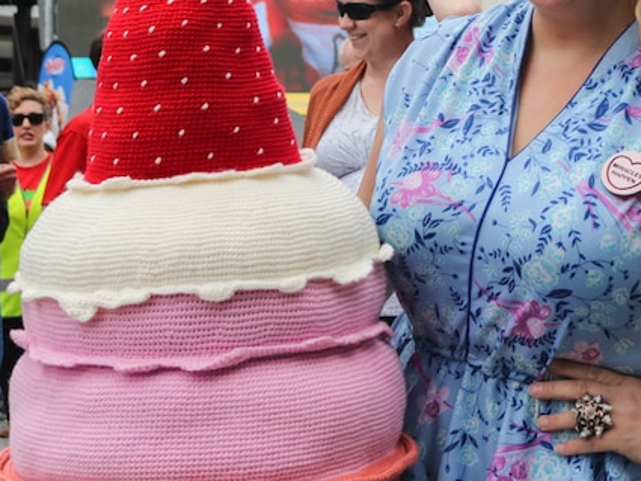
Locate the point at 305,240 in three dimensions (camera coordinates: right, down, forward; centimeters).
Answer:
(-2, 0, 190)

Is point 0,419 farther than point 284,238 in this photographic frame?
Yes

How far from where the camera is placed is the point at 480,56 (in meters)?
2.34

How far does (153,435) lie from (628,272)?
2.25 ft

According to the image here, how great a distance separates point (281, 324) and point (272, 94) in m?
0.32

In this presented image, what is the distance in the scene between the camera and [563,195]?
2.05 m

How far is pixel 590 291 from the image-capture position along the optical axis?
2026mm

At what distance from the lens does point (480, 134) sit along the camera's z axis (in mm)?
2203

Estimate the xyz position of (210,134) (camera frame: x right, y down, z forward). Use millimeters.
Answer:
(-142, -137, 1895)

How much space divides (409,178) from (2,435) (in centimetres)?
737

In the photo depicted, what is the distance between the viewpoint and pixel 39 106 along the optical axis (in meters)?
8.98

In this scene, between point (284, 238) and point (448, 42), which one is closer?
point (284, 238)

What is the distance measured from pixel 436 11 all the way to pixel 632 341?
1.77 meters

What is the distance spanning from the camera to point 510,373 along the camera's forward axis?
2162 millimetres

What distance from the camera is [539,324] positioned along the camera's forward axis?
209 centimetres

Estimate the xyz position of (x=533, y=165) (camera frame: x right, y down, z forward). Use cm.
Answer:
(31, -11, 211)

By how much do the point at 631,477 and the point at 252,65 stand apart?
80cm

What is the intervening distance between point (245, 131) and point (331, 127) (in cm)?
312

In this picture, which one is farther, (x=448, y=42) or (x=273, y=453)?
(x=448, y=42)

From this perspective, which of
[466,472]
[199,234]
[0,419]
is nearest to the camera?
[199,234]

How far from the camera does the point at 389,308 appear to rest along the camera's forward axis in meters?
3.99

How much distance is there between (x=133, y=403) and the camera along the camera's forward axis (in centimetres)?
182

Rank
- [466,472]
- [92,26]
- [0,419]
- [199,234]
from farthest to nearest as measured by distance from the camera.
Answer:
[92,26], [0,419], [466,472], [199,234]
